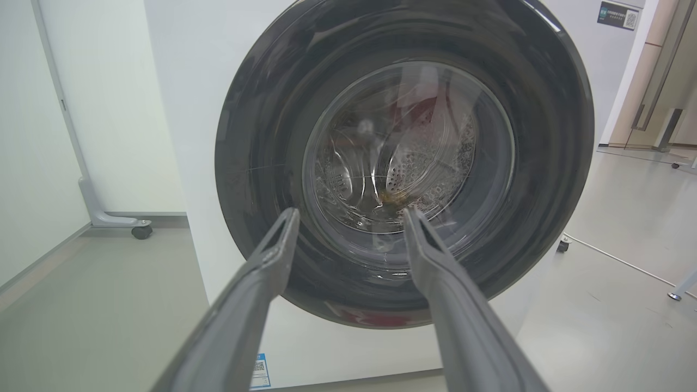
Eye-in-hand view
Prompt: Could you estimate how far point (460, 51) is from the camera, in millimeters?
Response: Maybe 281mm.

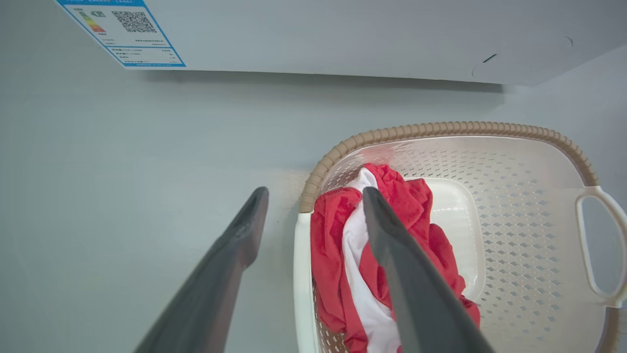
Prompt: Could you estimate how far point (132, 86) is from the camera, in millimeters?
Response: Maybe 298mm.

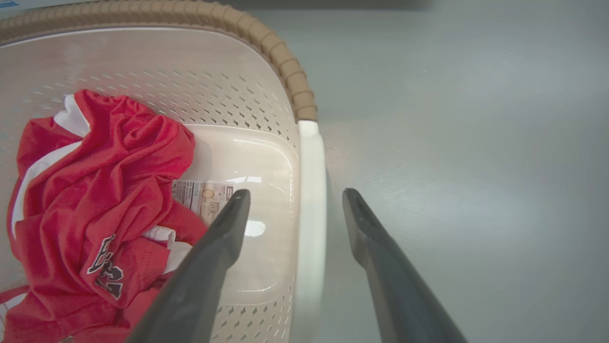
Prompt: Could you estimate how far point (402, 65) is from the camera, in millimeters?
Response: Maybe 250mm.

